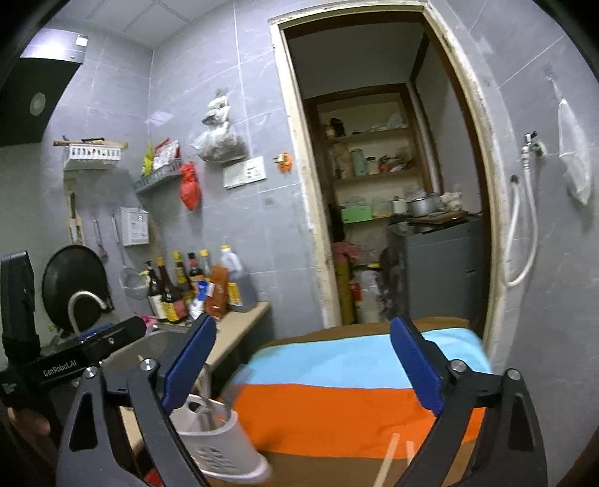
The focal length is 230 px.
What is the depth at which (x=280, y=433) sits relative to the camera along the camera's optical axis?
0.285 metres

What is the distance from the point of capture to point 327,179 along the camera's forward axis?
192.6 centimetres

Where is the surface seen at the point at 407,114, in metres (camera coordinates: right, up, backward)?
(0.920, 1.194, -1.584)

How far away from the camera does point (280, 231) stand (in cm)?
82.4

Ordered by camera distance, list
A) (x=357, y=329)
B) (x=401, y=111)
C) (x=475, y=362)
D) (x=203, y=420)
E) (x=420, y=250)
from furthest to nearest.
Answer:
(x=401, y=111) → (x=420, y=250) → (x=357, y=329) → (x=475, y=362) → (x=203, y=420)

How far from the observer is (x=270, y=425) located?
0.304 meters

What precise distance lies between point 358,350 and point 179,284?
74.7cm

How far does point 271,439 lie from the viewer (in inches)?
10.78

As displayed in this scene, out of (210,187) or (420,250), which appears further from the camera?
(420,250)

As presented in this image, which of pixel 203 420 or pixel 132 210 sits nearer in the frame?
pixel 203 420

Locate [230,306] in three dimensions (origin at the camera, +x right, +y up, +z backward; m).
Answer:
(-0.272, -0.206, -0.835)

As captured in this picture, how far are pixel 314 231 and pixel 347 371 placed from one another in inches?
19.91

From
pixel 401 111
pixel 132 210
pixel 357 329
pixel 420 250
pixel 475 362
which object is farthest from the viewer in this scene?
pixel 401 111

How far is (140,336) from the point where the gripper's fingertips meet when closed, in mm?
133

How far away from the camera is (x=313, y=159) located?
78.3 cm

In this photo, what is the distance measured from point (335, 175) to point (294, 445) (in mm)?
1972

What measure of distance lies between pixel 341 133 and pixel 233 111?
4.445 feet

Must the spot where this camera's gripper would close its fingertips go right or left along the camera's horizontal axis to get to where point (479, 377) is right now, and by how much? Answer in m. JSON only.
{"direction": "right", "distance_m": 0.065}

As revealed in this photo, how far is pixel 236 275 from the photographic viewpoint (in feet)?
2.648

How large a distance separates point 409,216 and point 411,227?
1.423ft

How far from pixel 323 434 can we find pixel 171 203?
3.401ft

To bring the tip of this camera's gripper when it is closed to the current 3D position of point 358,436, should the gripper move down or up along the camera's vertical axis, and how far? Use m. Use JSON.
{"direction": "down", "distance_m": 0.239}

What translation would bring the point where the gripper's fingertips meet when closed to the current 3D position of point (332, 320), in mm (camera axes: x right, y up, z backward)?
(120, -227, -736)

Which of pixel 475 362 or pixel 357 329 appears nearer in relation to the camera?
pixel 475 362

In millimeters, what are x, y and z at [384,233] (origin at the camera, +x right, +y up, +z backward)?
(746, 166, -1973)

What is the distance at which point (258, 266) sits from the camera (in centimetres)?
87.6

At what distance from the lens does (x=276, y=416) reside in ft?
1.055
